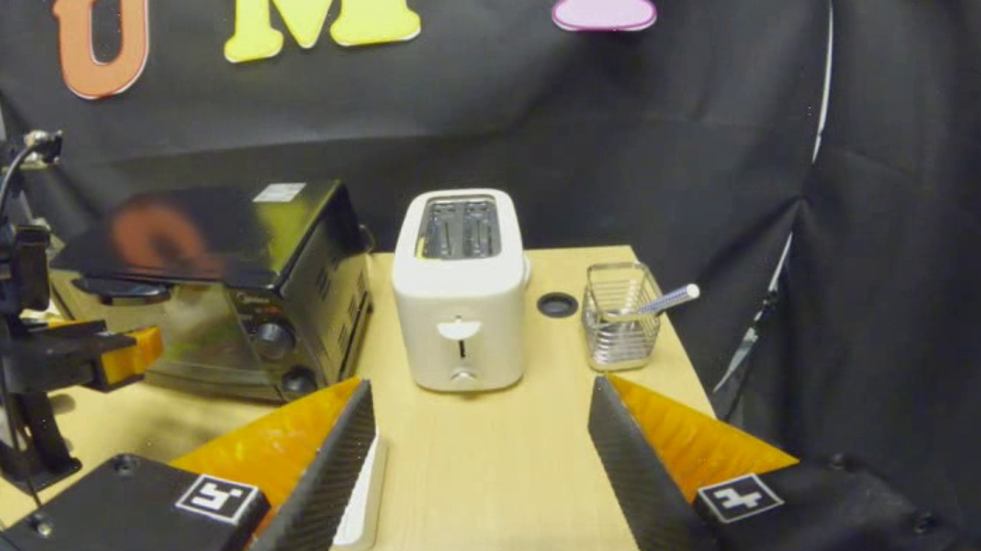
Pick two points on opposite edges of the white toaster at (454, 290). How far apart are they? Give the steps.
Real span ≈ 11.3 cm
Opposite edges: (393, 290), (527, 290)
Span in the image = 527 - 393 = 134 px
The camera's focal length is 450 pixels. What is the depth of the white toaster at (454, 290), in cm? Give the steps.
Distance = focal length × real span / span in the image = 450 × 11.3 / 134 = 37.9 cm
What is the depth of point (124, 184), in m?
0.773
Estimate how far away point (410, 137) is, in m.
0.726
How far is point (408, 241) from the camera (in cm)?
44.3
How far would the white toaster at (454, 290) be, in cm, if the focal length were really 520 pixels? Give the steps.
Distance = focal length × real span / span in the image = 520 × 11.3 / 134 = 43.9 cm
